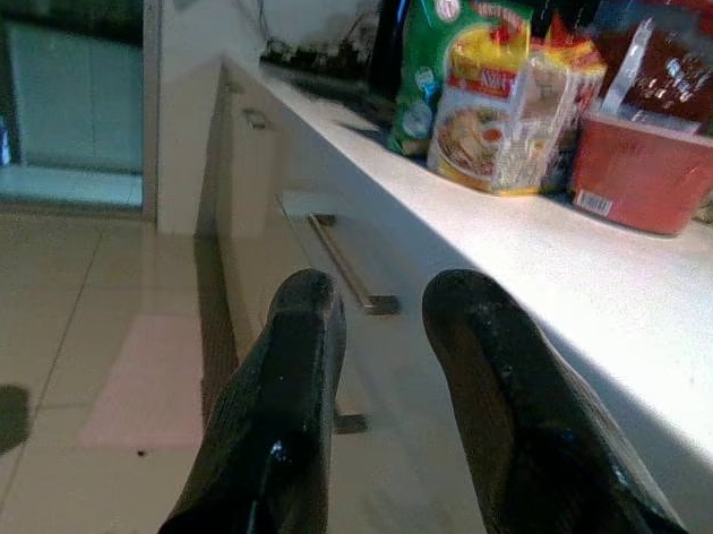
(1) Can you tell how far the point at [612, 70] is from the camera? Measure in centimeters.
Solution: 47 cm.
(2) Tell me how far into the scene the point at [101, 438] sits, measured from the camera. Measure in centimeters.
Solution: 94 cm.
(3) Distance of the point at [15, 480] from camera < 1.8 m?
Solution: Yes.
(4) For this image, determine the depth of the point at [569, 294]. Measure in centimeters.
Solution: 25 cm.
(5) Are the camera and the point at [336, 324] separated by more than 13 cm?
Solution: No.
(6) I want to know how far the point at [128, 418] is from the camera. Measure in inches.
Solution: 39 in.
